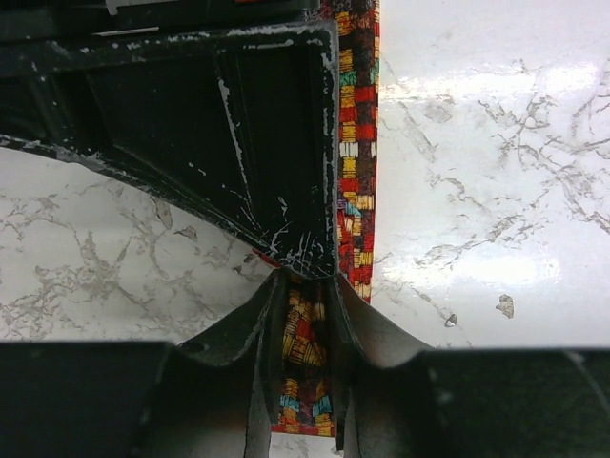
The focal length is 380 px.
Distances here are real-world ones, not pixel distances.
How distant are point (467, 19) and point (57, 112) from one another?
157 millimetres

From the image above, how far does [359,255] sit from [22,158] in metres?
0.17

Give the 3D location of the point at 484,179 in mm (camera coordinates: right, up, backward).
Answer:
(76, 22, -163)

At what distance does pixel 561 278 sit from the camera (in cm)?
16.4

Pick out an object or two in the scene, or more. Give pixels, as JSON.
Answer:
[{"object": "red patterned tie", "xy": [357, 172]}]

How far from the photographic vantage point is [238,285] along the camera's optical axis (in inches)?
7.04

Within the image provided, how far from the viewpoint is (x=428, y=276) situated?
170mm

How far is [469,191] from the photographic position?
0.539ft

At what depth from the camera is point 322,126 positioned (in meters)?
0.09

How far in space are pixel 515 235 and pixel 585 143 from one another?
0.05 m

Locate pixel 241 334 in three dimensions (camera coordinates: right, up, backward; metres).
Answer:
(-0.015, -0.023, -0.084)

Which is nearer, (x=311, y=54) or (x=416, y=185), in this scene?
(x=311, y=54)

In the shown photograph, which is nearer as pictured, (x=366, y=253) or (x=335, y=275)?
(x=335, y=275)

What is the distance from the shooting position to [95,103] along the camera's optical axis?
85 mm

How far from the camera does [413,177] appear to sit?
0.545ft

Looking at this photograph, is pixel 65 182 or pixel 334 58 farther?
pixel 65 182

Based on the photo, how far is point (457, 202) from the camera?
0.542ft

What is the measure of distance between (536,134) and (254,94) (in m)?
0.13
